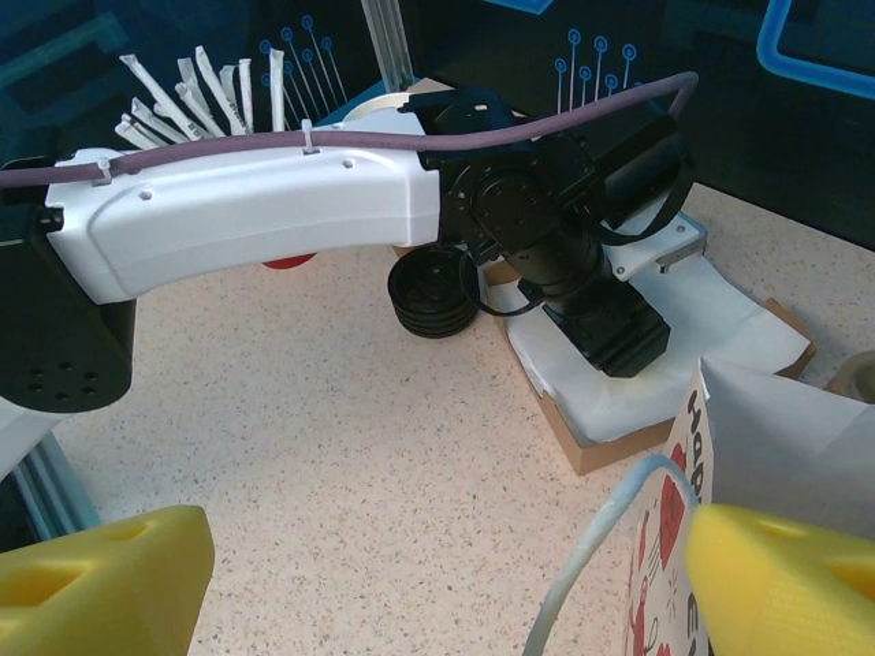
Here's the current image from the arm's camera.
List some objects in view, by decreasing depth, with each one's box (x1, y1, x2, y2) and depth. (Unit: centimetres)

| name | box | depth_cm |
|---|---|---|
| black plastic lid | [388, 246, 477, 339] | 53.5 |
| cardboard box | [484, 261, 816, 476] | 42.2 |
| white paper sheet | [701, 358, 875, 540] | 22.1 |
| cardboard box | [623, 358, 875, 656] | 21.9 |

